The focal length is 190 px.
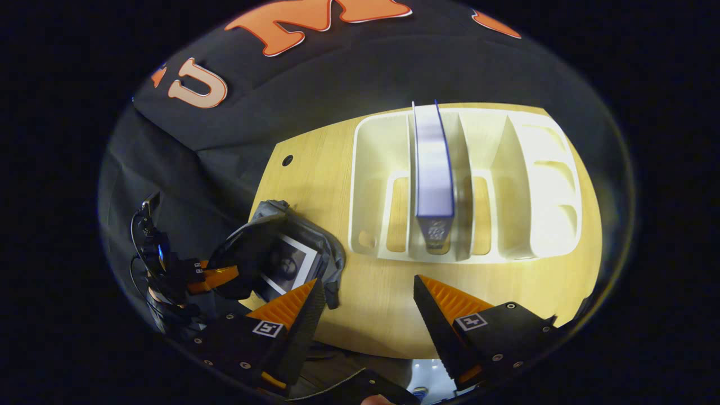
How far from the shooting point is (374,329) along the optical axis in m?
0.301

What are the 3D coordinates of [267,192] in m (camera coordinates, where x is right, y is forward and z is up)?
(-0.353, 0.616, 0.064)

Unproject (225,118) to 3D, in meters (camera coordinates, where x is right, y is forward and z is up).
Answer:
(-0.539, 0.479, 0.398)

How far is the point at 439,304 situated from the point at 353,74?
528 millimetres

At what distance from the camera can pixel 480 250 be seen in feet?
0.893

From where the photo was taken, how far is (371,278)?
352mm

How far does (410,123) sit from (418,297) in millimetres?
261

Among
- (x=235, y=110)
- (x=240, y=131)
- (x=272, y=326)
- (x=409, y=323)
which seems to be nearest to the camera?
(x=272, y=326)

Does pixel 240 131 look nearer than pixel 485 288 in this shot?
No

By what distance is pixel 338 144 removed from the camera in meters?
0.538

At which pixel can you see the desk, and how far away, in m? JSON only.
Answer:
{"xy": [366, 304], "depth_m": 0.333}

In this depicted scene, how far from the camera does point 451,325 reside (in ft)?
0.215

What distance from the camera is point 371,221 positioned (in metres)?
0.332

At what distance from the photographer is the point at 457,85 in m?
0.323

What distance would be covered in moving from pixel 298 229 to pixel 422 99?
1.756ft

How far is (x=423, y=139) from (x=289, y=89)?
1.563 feet

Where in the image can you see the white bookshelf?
(540, 185)

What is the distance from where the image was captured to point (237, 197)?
91.2cm

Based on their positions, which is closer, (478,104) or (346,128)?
(478,104)
